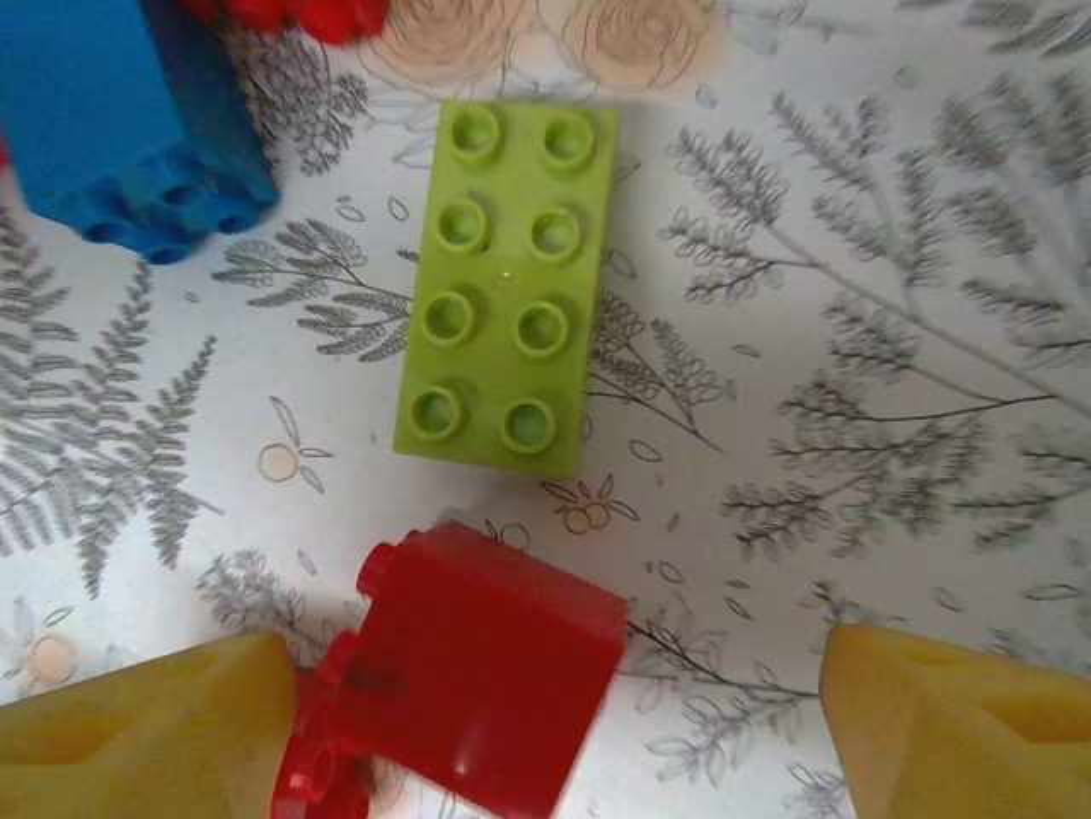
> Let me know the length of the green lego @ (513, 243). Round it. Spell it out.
Six centimetres
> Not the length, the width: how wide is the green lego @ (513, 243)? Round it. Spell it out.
Three centimetres
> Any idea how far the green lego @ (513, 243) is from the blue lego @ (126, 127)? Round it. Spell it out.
Seven centimetres
